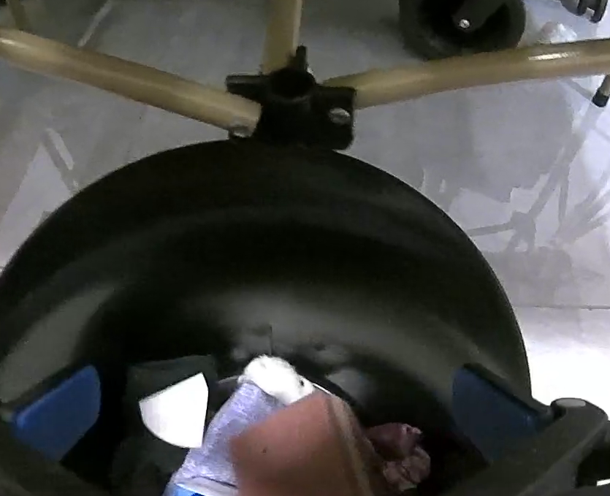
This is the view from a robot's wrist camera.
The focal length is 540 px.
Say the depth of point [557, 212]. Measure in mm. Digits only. 566
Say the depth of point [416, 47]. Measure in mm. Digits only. 668
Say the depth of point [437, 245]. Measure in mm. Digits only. 229
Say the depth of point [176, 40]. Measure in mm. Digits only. 699
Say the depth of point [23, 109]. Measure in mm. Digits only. 625
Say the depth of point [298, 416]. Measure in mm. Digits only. 279
